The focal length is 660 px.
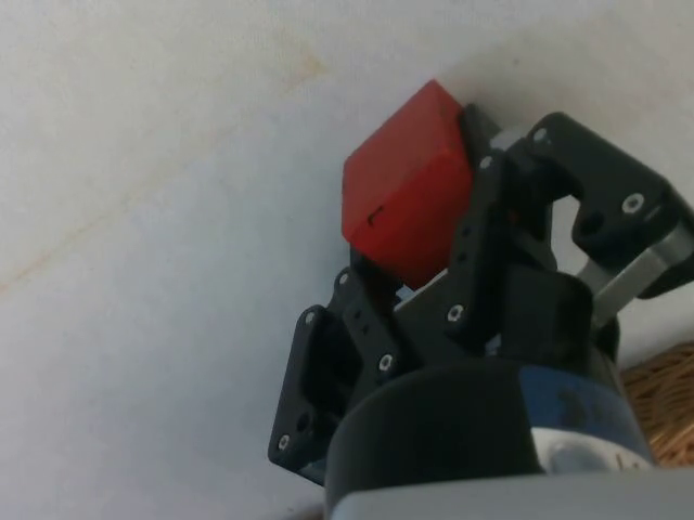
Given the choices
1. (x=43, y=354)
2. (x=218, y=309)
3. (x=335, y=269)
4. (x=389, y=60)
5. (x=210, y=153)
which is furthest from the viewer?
(x=43, y=354)

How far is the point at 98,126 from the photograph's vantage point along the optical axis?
0.26 meters

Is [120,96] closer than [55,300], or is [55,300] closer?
[120,96]

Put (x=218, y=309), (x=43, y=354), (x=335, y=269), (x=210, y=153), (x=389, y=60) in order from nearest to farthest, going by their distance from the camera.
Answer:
(x=389, y=60) → (x=210, y=153) → (x=335, y=269) → (x=218, y=309) → (x=43, y=354)

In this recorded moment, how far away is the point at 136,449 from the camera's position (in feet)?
1.38

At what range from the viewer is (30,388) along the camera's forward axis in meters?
0.38

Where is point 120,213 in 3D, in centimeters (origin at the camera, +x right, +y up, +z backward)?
(-10.1, 2.6, -29.3)

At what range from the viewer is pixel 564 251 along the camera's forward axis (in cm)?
29.8

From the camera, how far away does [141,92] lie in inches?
9.93

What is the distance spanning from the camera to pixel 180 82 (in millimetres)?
249

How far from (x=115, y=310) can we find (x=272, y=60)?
16.3 centimetres

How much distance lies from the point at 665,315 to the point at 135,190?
25.3 centimetres

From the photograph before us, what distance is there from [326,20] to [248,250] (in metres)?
0.11

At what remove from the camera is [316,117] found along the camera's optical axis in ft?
0.84

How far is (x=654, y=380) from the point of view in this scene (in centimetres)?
32.7

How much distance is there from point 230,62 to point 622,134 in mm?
150

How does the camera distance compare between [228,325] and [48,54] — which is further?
[228,325]

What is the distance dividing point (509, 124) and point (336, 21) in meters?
0.08

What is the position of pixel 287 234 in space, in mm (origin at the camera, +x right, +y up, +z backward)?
(-28, 17, -296)

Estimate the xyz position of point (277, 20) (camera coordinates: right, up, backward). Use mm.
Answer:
(-25, 88, -231)

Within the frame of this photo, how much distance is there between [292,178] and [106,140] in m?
0.08

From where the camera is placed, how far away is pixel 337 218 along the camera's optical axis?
288mm

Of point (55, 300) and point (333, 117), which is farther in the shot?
point (55, 300)
